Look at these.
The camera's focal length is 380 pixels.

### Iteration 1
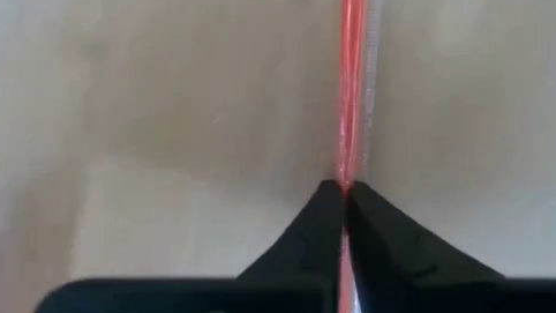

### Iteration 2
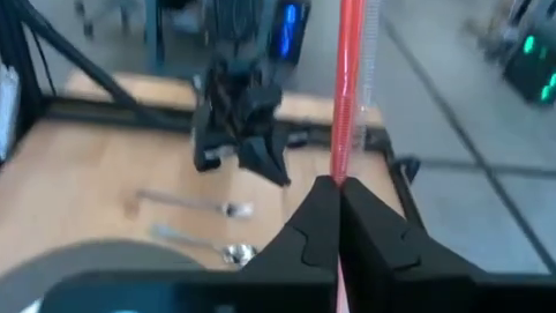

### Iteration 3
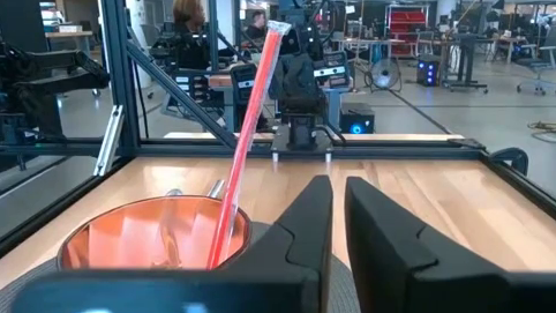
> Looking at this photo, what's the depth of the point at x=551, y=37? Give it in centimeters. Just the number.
442.2
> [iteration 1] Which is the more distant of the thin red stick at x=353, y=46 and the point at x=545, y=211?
point at x=545, y=211
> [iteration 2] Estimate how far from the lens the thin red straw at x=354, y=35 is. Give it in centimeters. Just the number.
11.4
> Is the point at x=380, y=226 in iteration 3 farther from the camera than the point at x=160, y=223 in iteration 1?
No
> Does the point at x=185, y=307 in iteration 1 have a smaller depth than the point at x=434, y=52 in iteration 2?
Yes
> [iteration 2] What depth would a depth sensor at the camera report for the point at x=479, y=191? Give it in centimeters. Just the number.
226.8
